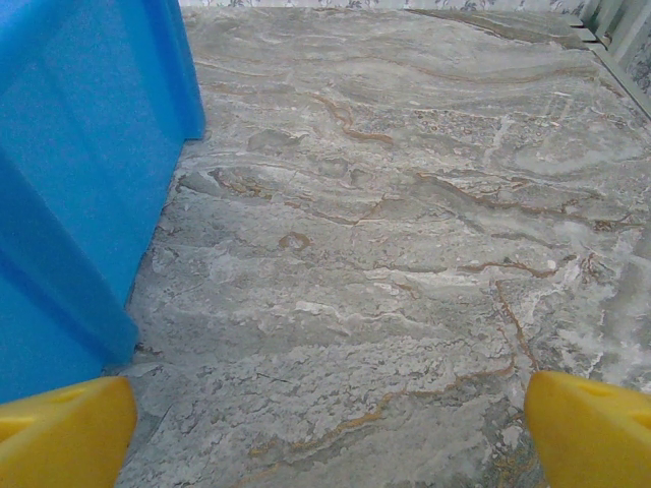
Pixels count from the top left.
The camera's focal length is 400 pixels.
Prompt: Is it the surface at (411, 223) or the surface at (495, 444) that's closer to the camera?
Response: the surface at (495, 444)

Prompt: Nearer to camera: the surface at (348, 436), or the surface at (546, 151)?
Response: the surface at (348, 436)

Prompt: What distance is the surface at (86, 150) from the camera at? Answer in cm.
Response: 13.0 cm

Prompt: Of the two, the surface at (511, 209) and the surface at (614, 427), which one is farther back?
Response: the surface at (511, 209)

